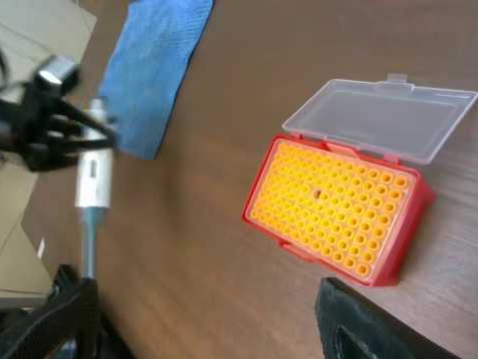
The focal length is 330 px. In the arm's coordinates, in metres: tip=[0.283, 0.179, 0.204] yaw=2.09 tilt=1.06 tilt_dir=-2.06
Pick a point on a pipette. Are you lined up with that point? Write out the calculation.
Pipette: at (95, 186)
Going straight down, the gripper lands at: (404, 295)
Error right in the picture ≈ -0.246 m
Error up in the picture ≈ 0.105 m
Picture right, in the arm's axes = (cos(yaw), sin(yaw)) = (cos(2.09), sin(2.09)) = (-0.496, 0.868)
Picture up, in the arm's axes = (-sin(yaw), cos(yaw)) = (-0.868, -0.496)
Move = error right × picture right + error up × picture up = -0.246 × (-0.496, 0.868) + 0.105 × (-0.868, -0.496) = (0.031, -0.266) m
Goal = tip + move = (0.283, 0.179) + (0.031, -0.266) = (0.314, -0.087) m
Length of the move = √(0.031² + (-0.266)²) = 0.268 m
Lined up (within 0.02 m)? 0.268 ≥ 0.02, so no
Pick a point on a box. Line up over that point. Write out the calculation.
Box: at (340, 208)
Going straight down, the gripper lands at: (404, 295)
Error right in the picture ≈ -0.018 m
Error up in the picture ≈ 0.059 m
Picture right, in the arm's axes = (cos(yaw), sin(yaw)) = (cos(2.09), sin(2.09)) = (-0.496, 0.868)
Picture up, in the arm's axes = (-sin(yaw), cos(yaw)) = (-0.868, -0.496)
Move = error right × picture right + error up × picture up = -0.018 × (-0.496, 0.868) + 0.059 × (-0.868, -0.496) = (-0.042, -0.045) m
Goal = tip + move = (0.283, 0.179) + (-0.042, -0.045) = (0.241, 0.134) m
Length of the move = √((-0.042)² + (-0.045)²) = 0.062 m
Lined up already (within 0.02 m)? 0.062 ≥ 0.02, so no
